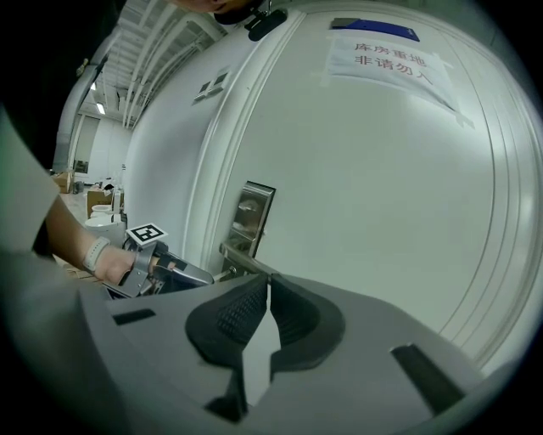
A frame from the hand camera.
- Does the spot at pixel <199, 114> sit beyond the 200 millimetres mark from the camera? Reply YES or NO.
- YES
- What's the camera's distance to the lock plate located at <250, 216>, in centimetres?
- Around 25.5 centimetres
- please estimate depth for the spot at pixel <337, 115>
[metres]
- Around 0.193 metres
